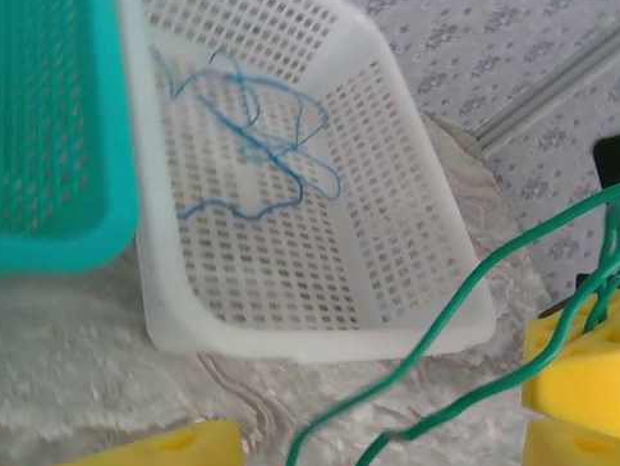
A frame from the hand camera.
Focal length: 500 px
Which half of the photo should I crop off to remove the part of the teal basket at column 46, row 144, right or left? Left
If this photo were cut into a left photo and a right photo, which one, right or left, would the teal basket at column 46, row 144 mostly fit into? Left
